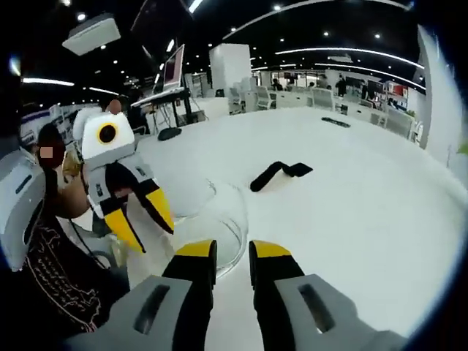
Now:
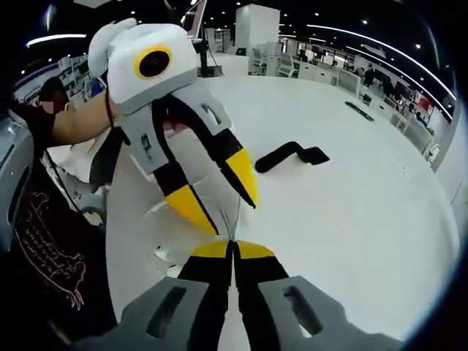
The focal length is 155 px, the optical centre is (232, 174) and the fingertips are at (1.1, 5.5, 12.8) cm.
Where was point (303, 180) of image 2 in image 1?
[293, 190]
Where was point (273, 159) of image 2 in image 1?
[263, 179]
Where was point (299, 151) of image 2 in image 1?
[284, 168]
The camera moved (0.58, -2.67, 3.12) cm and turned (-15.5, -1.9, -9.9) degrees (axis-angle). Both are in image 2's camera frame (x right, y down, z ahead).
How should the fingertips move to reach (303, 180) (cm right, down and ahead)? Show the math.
In image 1: (293, 190)
Lens distortion: too large to triangulate
Depth ≈ 19.3 cm
Right of the camera ≈ 9.6 cm
Down from the camera ≈ 0.8 cm
From the fingertips = (right, down, depth) - fingertips = (9.6, 0.8, 19.3) - (1.1, 5.5, 12.8) = (8.5, -4.7, 6.5) cm
Would the fingertips close on that exact spot? no
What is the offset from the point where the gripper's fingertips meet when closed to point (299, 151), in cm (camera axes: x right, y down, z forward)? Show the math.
In image 1: (284, 168)
Lens distortion: too large to triangulate
Depth ≈ 22.0 cm
Right of the camera ≈ 10.2 cm
Down from the camera ≈ -3.6 cm
From the fingertips = (right, down, depth) - fingertips = (10.2, -3.6, 22.0) - (1.1, 5.5, 12.8) = (9.1, -9.1, 9.2) cm
Would the fingertips close on that exact spot? no
